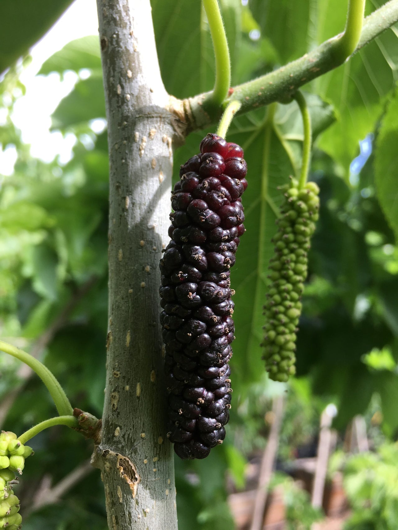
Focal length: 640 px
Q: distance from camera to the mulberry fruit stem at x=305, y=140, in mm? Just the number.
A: 170
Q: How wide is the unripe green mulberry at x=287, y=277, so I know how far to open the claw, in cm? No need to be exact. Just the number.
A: 1
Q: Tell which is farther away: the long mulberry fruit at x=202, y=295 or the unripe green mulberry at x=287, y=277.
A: unripe green mulberry
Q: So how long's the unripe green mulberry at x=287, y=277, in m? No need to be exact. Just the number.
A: 0.05
